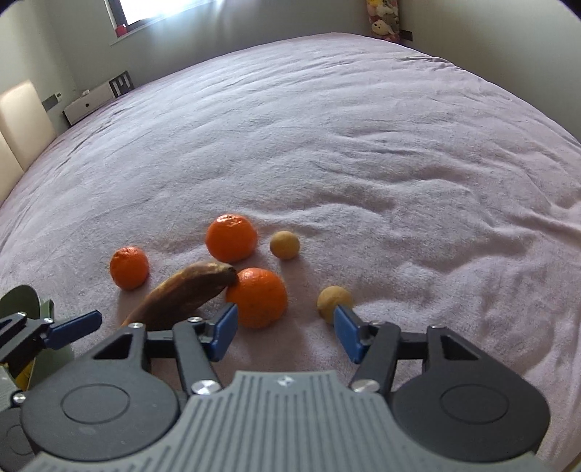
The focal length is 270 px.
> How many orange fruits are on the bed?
There are three orange fruits.
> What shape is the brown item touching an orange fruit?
long and tapered
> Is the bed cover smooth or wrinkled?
wrinkled
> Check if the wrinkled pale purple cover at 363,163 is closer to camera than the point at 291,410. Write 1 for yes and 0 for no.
0
